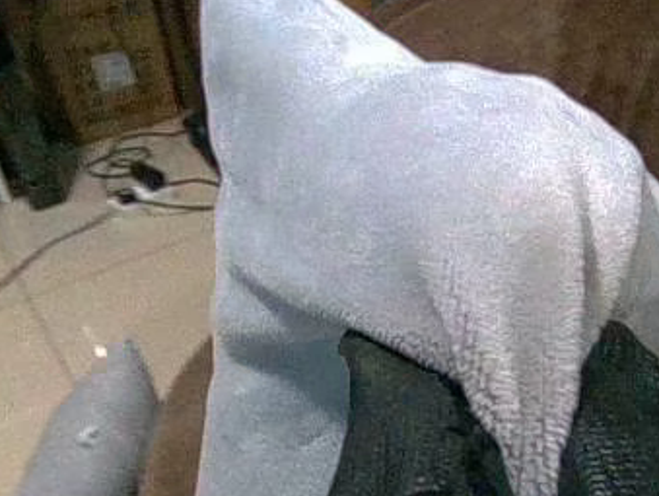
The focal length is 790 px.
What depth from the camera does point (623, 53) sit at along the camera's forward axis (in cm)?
72.6

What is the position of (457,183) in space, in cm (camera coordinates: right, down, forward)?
(1.2, -0.6, 7.5)

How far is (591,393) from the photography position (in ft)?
0.215

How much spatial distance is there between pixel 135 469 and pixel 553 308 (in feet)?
2.425

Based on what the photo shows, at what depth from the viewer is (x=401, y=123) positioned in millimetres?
86

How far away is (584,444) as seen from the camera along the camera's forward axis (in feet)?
0.201

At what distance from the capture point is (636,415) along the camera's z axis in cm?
6.3

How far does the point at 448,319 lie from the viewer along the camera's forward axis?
2.85 inches

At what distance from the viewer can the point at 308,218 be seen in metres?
0.097

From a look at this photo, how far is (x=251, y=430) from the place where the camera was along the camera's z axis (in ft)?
0.397

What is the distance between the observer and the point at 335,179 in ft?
0.301

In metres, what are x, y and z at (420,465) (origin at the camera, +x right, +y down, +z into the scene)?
(0.007, 0.017, 0.062)

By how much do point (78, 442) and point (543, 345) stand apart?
75.3 centimetres

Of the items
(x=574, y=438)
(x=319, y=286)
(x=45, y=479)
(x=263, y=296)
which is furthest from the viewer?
(x=45, y=479)

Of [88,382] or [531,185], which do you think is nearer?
[531,185]

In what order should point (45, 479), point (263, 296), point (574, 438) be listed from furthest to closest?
1. point (45, 479)
2. point (263, 296)
3. point (574, 438)

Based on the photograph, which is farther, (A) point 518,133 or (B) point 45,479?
(B) point 45,479

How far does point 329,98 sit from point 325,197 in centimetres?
2.1

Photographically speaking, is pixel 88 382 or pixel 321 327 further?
pixel 88 382

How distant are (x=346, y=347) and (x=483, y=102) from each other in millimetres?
32

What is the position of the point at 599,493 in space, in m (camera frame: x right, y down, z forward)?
(0.021, 0.019, 0.058)
